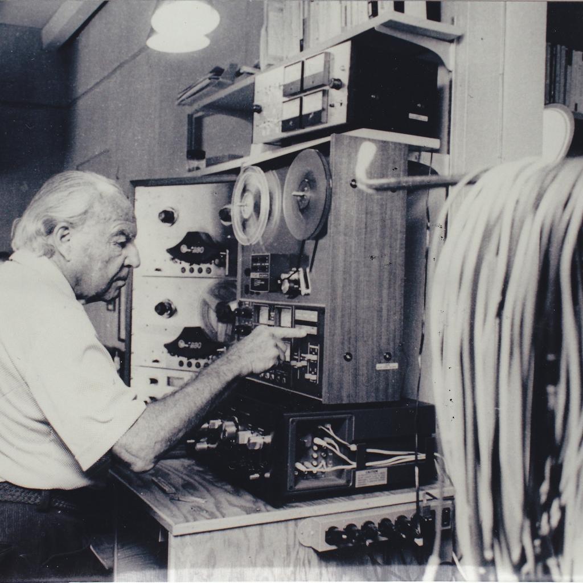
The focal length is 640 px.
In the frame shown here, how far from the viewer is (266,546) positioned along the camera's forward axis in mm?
1479

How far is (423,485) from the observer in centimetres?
165

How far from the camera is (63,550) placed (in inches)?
62.0

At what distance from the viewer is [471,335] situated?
1152 millimetres

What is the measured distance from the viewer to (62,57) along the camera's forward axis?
3.95 meters

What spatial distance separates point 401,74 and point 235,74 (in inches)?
31.5

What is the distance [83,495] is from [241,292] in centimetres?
77

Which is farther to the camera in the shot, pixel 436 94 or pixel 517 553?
pixel 436 94

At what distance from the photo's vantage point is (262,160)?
193cm

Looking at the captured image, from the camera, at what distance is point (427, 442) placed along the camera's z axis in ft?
5.45

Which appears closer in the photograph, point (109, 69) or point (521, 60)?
point (521, 60)

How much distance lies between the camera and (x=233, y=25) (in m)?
2.78

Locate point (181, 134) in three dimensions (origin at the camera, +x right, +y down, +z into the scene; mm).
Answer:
(-564, -807, 3266)

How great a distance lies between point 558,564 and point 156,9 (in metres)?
1.95

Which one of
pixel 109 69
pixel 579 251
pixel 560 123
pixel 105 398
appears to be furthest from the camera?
pixel 109 69

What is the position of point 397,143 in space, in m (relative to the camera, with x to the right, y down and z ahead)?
(0.28, -0.38, 1.65)

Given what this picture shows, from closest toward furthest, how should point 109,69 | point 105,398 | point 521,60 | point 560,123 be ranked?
point 105,398 → point 521,60 → point 560,123 → point 109,69

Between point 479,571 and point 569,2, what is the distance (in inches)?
58.2

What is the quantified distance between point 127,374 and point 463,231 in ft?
6.10

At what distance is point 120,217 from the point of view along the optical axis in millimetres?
1752

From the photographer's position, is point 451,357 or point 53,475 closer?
point 451,357

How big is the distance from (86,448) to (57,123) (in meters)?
3.38

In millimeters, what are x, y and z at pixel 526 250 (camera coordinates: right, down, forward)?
(396, -68, 1072)
